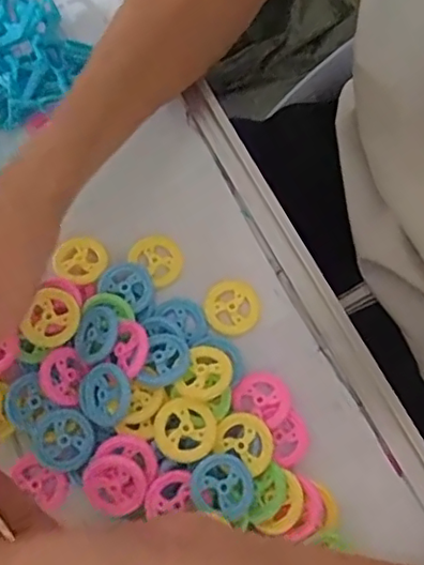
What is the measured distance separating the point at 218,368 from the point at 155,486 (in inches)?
2.44

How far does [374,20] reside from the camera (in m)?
0.342

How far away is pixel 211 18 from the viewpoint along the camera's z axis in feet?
1.132

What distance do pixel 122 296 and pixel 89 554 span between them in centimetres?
14.2

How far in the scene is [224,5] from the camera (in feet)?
1.144

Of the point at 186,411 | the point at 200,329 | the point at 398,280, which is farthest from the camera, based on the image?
the point at 398,280

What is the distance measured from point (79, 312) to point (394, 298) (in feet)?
0.724

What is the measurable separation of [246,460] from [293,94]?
376 mm

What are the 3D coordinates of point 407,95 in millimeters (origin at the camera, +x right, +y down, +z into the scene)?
(113, -108, 359)

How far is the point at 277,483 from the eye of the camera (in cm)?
30.4

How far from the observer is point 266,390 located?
0.326m

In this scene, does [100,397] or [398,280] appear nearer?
[100,397]

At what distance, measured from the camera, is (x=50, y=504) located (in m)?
0.312

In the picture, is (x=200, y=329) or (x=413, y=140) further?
(x=413, y=140)

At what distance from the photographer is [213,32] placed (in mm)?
353

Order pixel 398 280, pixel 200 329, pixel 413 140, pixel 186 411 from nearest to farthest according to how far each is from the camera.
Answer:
pixel 186 411 → pixel 200 329 → pixel 413 140 → pixel 398 280

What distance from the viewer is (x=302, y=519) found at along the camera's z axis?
11.85 inches

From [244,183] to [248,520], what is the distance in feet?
0.682

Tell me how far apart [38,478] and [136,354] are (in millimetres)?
79

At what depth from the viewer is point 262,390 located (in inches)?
12.85

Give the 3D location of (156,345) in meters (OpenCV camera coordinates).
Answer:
(-0.028, 0.032, 0.319)

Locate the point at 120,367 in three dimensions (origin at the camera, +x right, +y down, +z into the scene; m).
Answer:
(-0.044, 0.041, 0.308)
